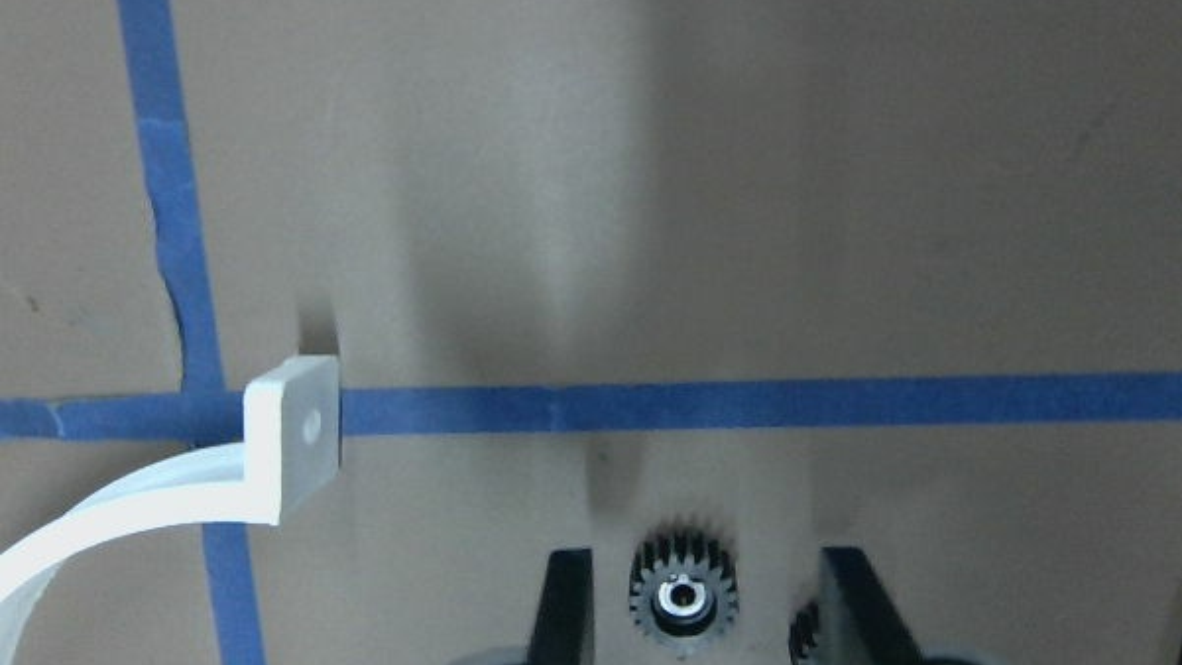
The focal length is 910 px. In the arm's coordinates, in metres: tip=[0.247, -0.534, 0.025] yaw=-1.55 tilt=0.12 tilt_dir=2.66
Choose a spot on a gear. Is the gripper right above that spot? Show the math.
Gear: pixel (683, 595)
Going straight down, the gripper lands at: (702, 520)
Gap right in the picture ≈ -0.003 m
Gap up in the picture ≈ -0.016 m
Picture right, in the arm's axes = (cos(yaw), sin(yaw)) = (cos(-1.55), sin(-1.55)) = (0.021, -1.000)
Picture up, in the arm's axes = (-sin(yaw), cos(yaw)) = (1.000, 0.021)
Move = gap right × picture right + gap up × picture up = -0.003 × (0.021, -1.000) + (-0.016) × (1.000, 0.021) = (-0.016, 0.003) m
Target = tip + move = (0.247, -0.534) + (-0.016, 0.003) = (0.231, -0.531) m
Distance to move = √((-0.016)² + 0.003²) = 0.016 m
Lined up (within 0.02 m)? 0.016 < 0.02, so yes
